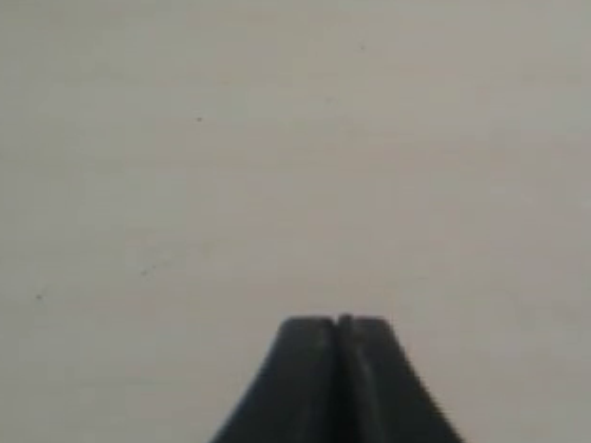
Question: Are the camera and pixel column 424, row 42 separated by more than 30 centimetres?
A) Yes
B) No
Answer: A

